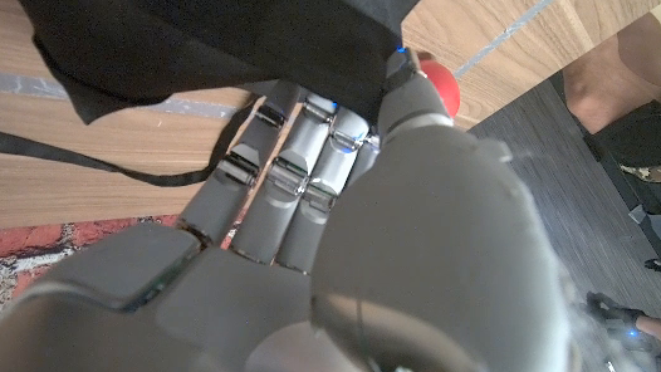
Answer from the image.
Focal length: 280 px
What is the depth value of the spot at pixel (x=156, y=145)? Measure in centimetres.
30.0

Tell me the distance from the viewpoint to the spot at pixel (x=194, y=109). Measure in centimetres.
27.6

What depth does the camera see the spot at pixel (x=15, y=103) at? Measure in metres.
0.204

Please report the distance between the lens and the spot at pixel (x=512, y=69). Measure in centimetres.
43.1

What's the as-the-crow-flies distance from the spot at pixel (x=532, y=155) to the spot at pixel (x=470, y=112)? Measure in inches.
50.6

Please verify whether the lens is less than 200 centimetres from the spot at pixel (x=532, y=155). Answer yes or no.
yes

